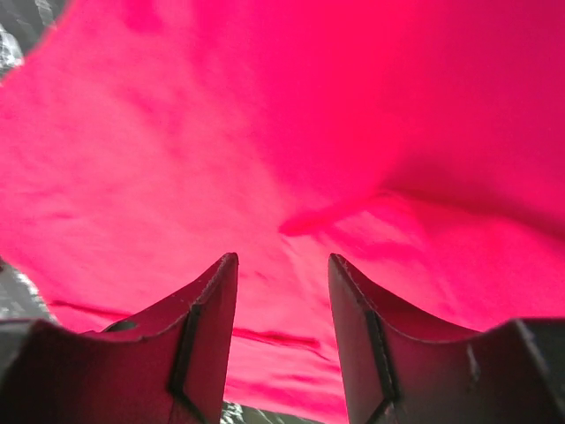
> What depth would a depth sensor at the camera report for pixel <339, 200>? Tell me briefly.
17.6cm, roughly.
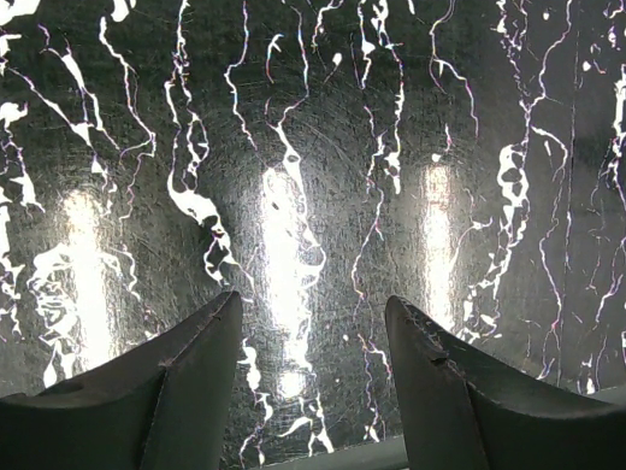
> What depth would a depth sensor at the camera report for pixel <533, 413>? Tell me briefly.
5.7cm, roughly.
